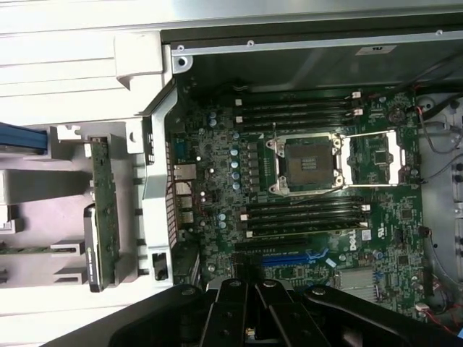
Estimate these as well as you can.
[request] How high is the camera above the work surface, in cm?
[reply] ~36.9 centimetres
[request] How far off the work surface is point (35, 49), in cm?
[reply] ~0.0 centimetres
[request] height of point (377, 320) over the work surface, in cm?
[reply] ~28.6 centimetres
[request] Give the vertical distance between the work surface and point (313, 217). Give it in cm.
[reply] ~1.9 centimetres
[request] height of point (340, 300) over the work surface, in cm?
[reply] ~27.4 centimetres
